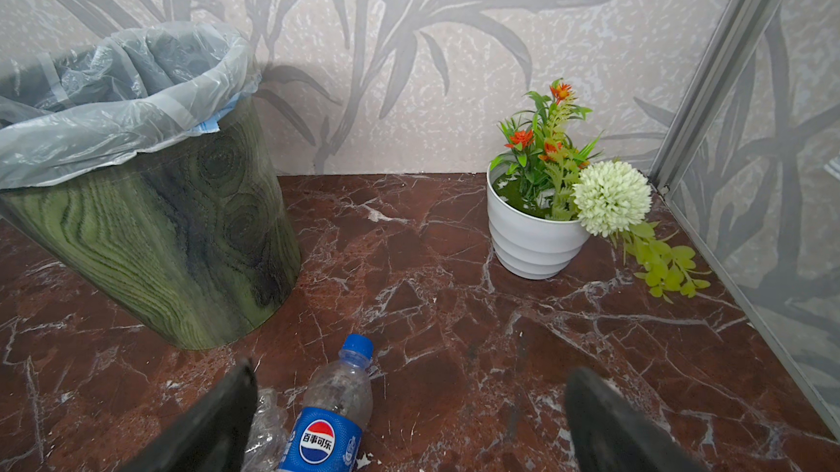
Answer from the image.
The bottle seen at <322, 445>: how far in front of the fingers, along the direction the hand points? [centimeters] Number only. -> 8.3
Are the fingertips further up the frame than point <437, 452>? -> yes
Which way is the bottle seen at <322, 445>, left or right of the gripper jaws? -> left
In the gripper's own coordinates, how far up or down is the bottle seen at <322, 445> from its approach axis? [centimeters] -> down: 18.8
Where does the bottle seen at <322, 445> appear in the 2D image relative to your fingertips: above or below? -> below
